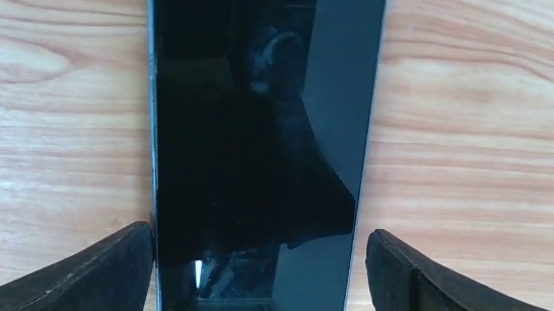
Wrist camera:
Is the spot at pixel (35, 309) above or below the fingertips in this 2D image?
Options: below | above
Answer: below
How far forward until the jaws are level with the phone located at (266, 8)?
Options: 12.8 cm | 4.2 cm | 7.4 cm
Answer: 4.2 cm
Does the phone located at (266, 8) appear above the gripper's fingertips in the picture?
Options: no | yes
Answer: yes
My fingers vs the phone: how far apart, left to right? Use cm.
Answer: 0.3 cm right
